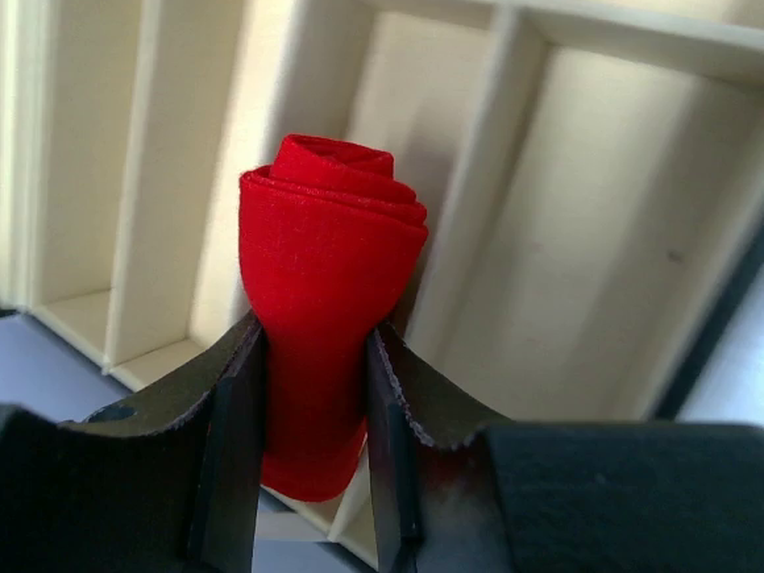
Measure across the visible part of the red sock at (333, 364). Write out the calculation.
True size ≈ 9.4 cm
Edges: (333, 141), (333, 497)
Size in pixels = 497 - 141 = 356 px
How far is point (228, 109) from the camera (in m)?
0.206
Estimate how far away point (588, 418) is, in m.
0.159
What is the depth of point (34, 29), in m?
0.197
